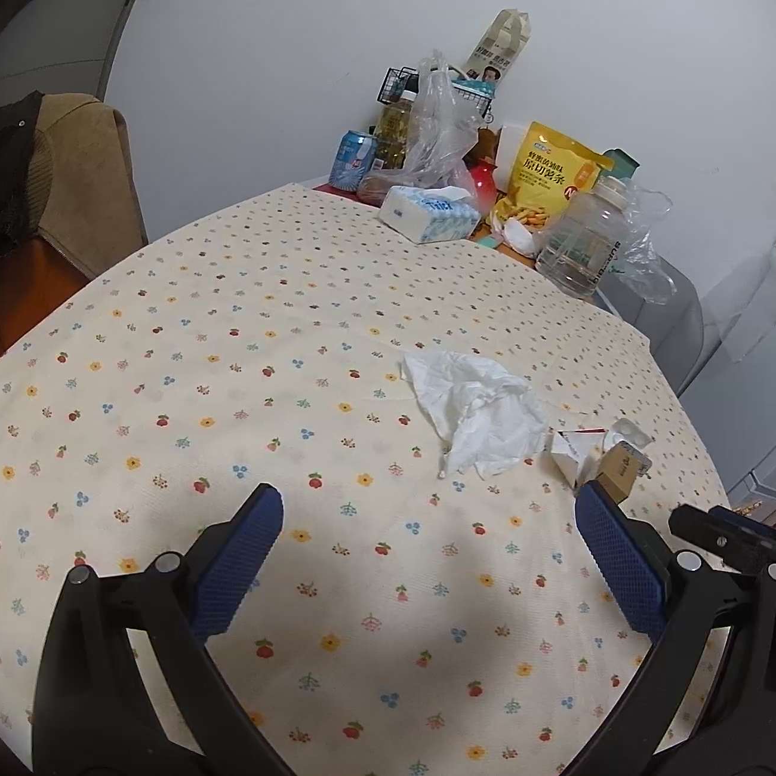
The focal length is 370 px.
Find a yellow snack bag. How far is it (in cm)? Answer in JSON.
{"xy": [554, 165], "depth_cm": 67.2}
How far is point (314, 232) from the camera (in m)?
0.395
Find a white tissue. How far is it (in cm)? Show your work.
Pixel: (488, 413)
Endpoints: (459, 353), (502, 471)
Apparent span = √((502 − 459)² + (471 − 353)²) = 126 px
Real span ≈ 7.9 cm
Depth = focal length × real span / apparent span = 370 × 7.9 / 126 = 23.2 cm
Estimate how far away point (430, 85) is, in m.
0.533
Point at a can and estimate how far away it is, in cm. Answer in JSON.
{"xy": [356, 152], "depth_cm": 53.5}
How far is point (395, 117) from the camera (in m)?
0.603
